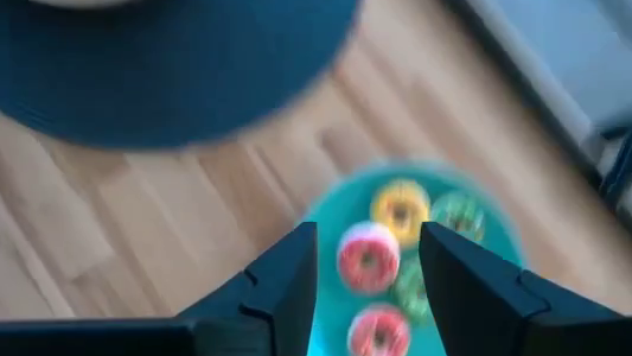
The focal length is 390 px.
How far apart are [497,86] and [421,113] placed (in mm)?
78

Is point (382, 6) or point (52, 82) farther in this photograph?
point (382, 6)

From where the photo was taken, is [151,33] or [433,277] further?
[151,33]

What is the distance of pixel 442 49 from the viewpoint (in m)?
0.333

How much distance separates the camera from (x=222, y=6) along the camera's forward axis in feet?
1.047

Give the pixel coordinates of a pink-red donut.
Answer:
[366,258]

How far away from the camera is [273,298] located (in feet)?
0.212

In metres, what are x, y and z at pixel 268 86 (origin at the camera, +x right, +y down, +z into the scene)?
(-0.038, -0.074, 0.312)

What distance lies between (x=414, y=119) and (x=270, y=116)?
0.394 ft

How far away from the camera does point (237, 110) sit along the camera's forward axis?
307 mm

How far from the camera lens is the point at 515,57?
13.34 inches

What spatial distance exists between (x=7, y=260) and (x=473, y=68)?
1.290ft

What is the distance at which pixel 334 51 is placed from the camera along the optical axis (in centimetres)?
32.2

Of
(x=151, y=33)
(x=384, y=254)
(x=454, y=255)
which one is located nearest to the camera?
(x=454, y=255)

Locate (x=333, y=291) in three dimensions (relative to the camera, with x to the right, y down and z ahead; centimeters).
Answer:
(1.4, 8.4, 28.7)

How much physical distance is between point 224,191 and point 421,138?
0.545 feet

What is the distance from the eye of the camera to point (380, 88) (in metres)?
0.323

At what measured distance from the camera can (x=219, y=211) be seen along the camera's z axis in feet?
0.977
